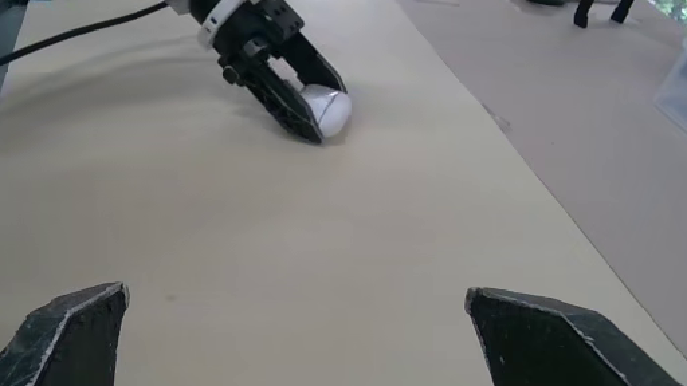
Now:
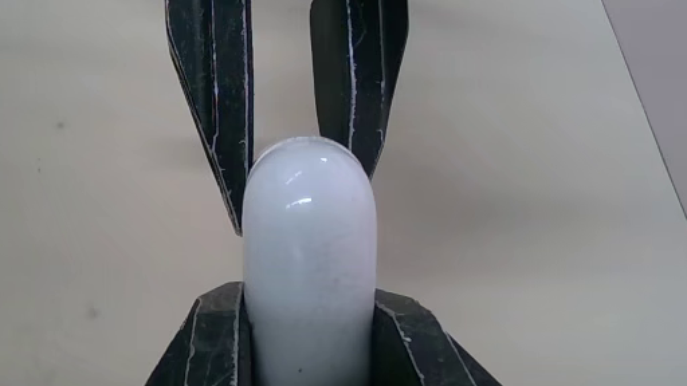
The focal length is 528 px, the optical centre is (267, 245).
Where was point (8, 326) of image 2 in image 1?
out of view
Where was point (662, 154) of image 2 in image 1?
[616, 285]
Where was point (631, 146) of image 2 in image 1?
[590, 282]
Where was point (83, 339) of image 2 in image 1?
out of view
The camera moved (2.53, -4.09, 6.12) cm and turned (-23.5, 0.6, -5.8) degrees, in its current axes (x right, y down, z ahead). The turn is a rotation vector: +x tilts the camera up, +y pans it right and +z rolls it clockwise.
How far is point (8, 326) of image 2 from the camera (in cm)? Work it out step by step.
Match in image 1: out of view, so can't triangulate
Depth ≈ 16.5 cm
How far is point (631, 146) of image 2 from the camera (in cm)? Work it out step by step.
Match in image 1: (590, 282)
Lens distortion: small
Without the rotation = (590, 282) rotated by (23.5, -0.6, 5.8) degrees = (602, 94)
Parallax in y = 94 - 146 = -52 px
Pixels from centre = 94 - 245 = -151 px
Depth = (focal length × move down - pixels from centre × move ahead) / parallax = (528 × (-4.09) - (-151) × 6.12) / (-52) = (-2159.52 - (-924.12)) / (-52) = -1235.4 / (-52) = 23.8 cm
